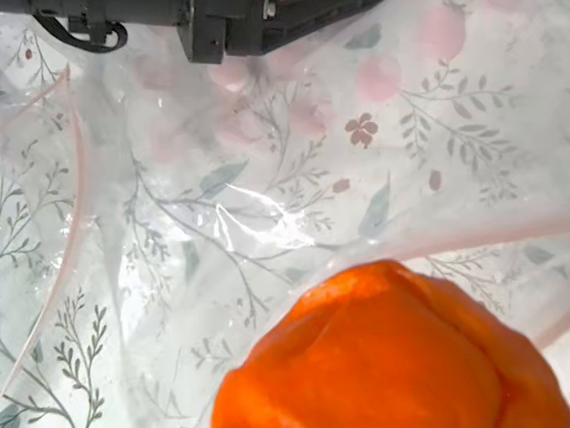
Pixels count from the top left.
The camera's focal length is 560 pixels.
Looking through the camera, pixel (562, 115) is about 9.3 inches away.
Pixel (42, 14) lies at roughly 10.0 inches from the camera.
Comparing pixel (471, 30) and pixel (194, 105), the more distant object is pixel (194, 105).
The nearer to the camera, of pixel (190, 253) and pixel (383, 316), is pixel (383, 316).
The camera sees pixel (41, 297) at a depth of 14.5 inches.
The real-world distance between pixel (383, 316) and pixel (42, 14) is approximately 8.8 inches.
